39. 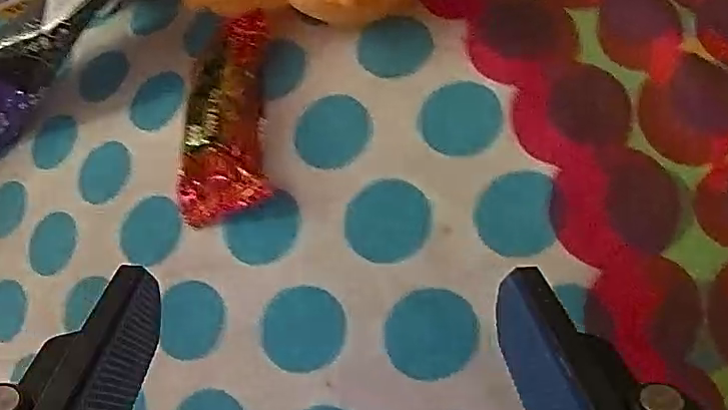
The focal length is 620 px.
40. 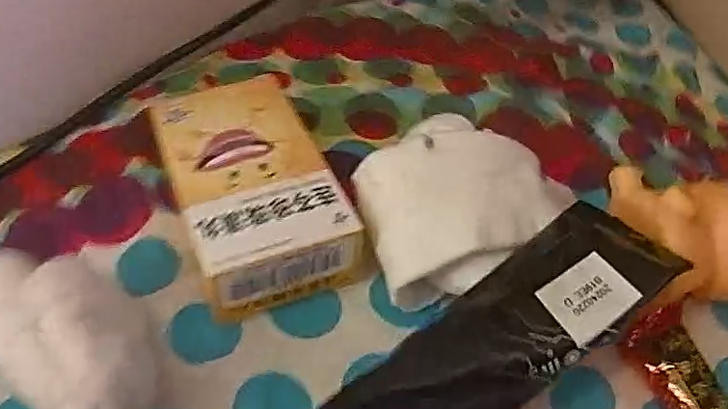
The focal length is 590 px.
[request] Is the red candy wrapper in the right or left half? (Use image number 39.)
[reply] Left.
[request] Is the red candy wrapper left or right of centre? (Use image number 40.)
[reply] Right.
